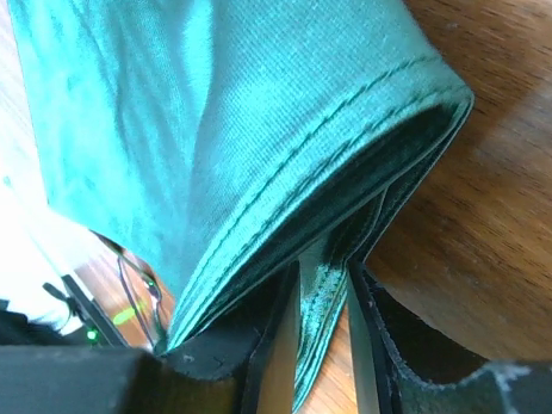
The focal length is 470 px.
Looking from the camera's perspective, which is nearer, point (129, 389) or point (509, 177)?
point (129, 389)

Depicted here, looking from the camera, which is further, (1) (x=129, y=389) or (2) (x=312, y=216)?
(2) (x=312, y=216)

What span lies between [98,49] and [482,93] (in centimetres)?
16.9

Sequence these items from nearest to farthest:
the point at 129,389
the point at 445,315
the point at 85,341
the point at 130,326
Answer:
the point at 129,389, the point at 445,315, the point at 130,326, the point at 85,341

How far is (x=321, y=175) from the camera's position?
8.8 centimetres

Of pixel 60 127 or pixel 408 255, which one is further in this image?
pixel 60 127

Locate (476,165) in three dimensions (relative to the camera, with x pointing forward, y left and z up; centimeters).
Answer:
(9.9, -4.4, 0.9)

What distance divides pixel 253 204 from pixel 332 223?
0.022 meters

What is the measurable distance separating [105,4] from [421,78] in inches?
5.90

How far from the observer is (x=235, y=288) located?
10.2 centimetres

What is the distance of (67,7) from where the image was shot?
0.210 m

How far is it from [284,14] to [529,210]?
0.066 meters

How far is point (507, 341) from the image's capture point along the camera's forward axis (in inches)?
4.45

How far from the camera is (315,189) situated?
0.294ft

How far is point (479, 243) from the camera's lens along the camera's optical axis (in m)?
0.107

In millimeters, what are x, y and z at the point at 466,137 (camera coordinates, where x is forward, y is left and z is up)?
(98, -41, 15)

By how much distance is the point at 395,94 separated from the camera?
3.21 inches

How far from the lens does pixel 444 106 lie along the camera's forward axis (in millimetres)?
86

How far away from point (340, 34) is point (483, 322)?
0.081 metres

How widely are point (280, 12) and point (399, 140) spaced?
0.122 feet

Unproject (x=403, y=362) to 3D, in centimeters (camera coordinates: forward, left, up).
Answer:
(6.9, -1.9, -2.3)

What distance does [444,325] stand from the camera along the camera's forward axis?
0.422 feet

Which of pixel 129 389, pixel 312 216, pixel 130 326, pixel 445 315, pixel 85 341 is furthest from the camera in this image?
pixel 85 341
